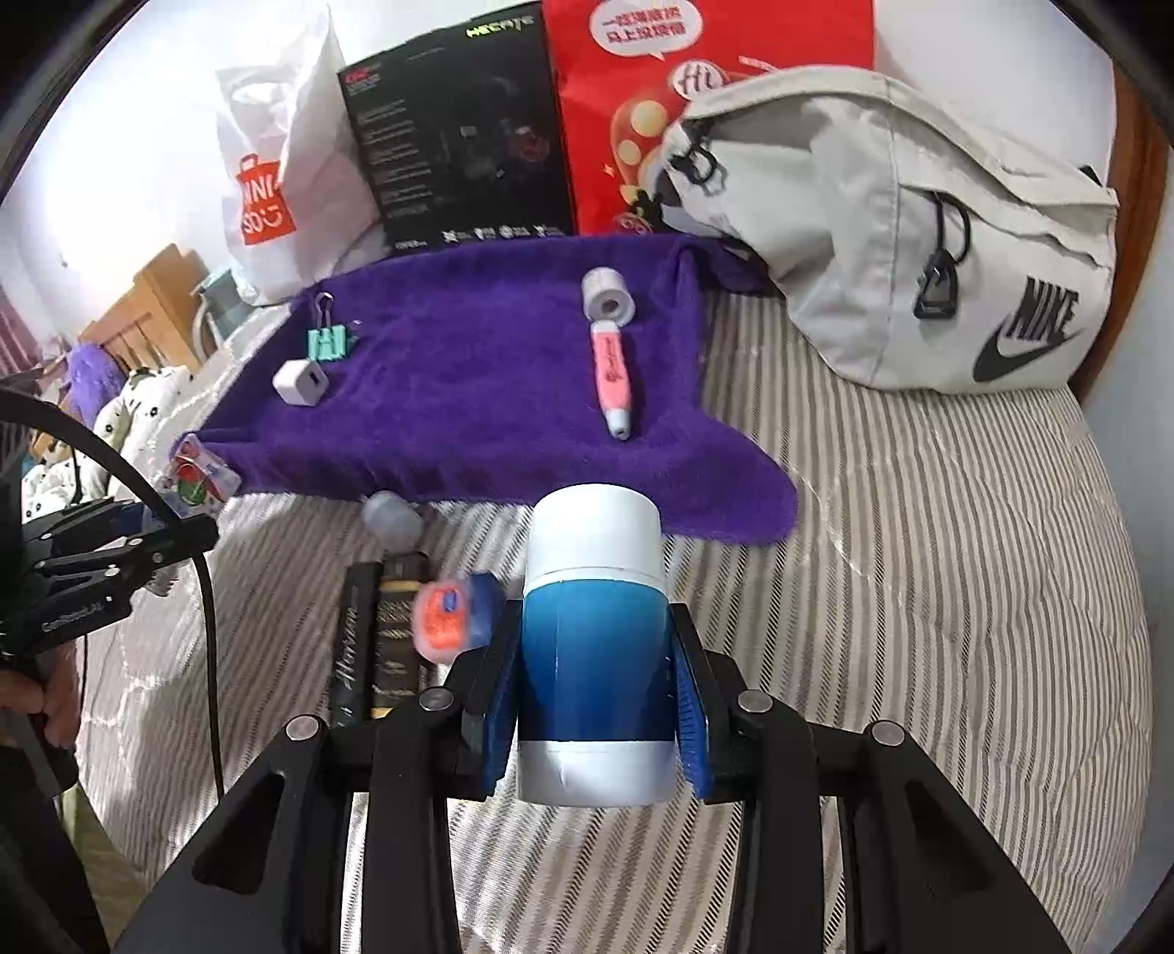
width of the blue-and-white cylinder in scene: 3.3 cm.
